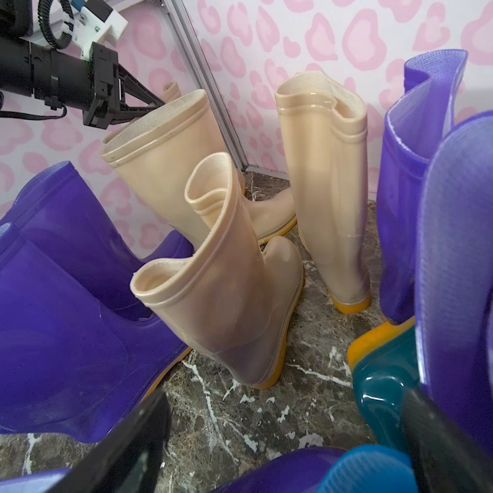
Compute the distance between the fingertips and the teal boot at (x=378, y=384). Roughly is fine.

9 inches

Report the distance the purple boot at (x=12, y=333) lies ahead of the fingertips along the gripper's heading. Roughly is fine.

6 inches

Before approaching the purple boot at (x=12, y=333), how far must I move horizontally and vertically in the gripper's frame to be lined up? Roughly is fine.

11 inches to the left / 4 inches down

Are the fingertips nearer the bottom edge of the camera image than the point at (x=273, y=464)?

no

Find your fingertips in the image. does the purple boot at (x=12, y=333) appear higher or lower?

higher

